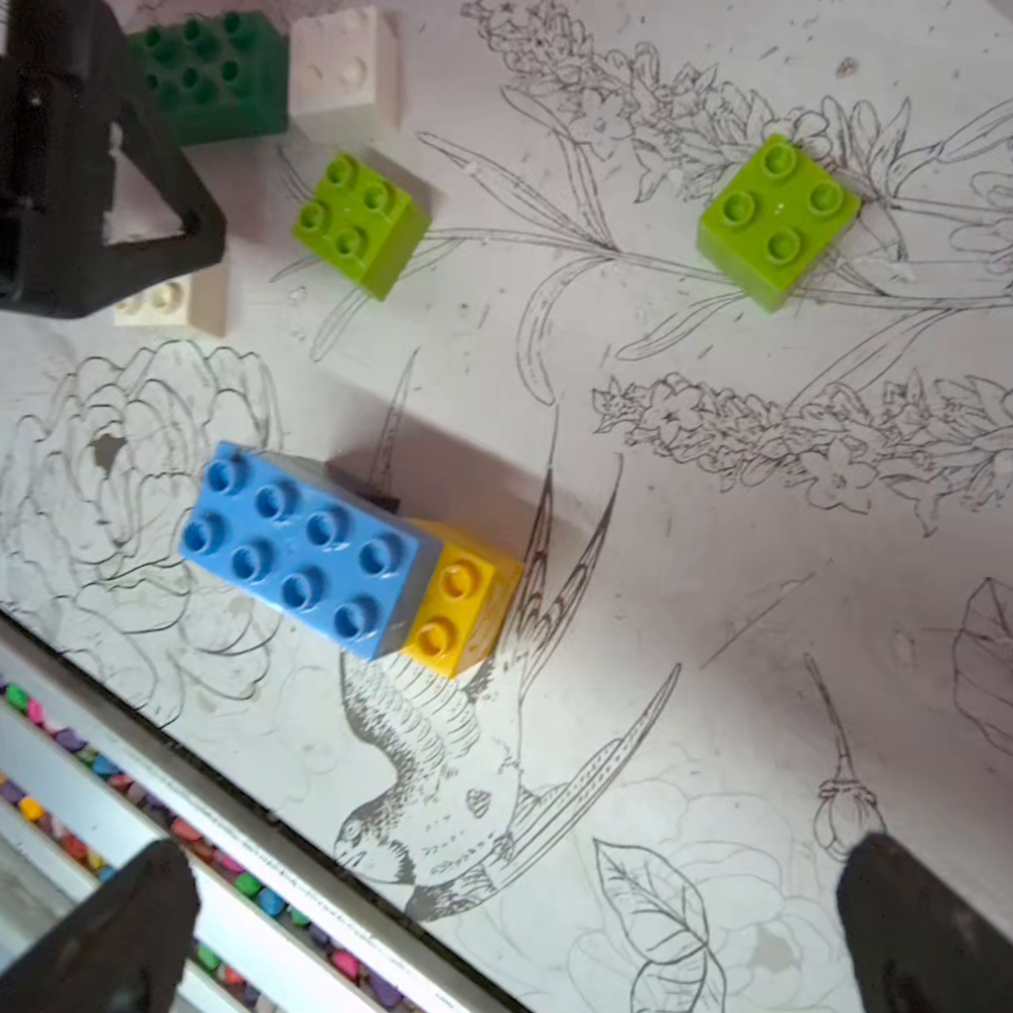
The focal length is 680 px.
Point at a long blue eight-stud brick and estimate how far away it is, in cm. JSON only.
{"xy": [280, 532], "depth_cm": 17.7}
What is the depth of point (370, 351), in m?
0.240
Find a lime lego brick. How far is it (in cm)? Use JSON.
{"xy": [783, 208], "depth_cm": 19.1}
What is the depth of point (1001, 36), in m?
0.199
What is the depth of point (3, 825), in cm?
26.0
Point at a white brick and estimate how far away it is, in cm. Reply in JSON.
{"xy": [340, 44], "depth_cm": 22.8}
